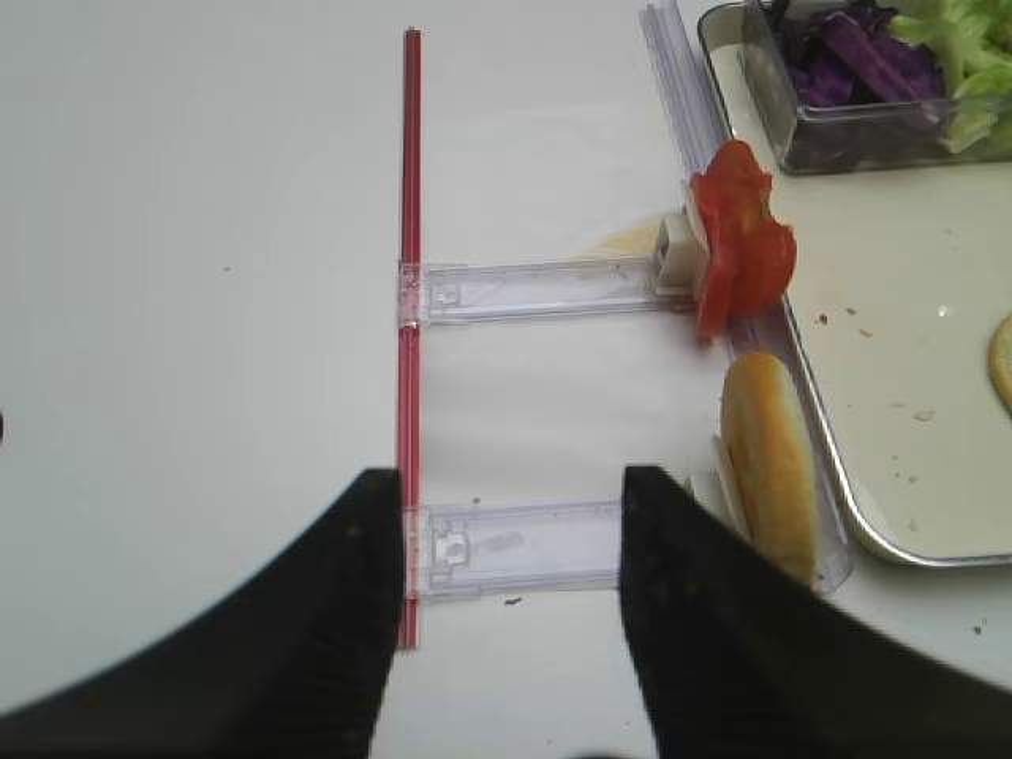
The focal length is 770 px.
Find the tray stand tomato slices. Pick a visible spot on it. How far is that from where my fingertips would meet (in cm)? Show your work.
Where the fingertips would meet: pixel (514, 521), depth ~ 12.1 cm
Tray stand tomato slices: pixel (742, 237), depth ~ 36.6 cm
Forward = object depth - fingertip depth = 36.6 - 12.1 = 24.5 cm
Right of the fingertips ~ 10.9 cm
Down from the fingertips ~ -7.8 cm
Straight-line distance = sqrt(forward**2 + right**2 + down**2) = sqrt(24.5**2 + 10.9**2 + (-7.8)**2) = 27.9 cm
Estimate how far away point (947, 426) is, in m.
0.36
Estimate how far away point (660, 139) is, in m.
0.47
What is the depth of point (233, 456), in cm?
36.1
